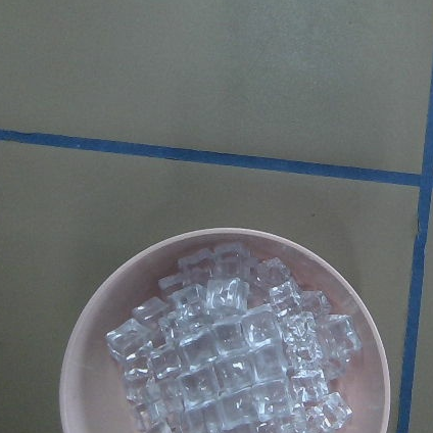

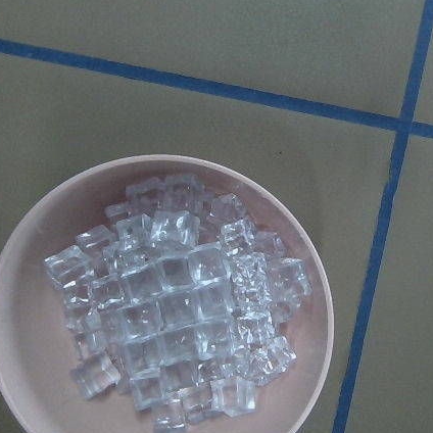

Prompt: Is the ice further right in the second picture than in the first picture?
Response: no

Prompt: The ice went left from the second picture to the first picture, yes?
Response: no

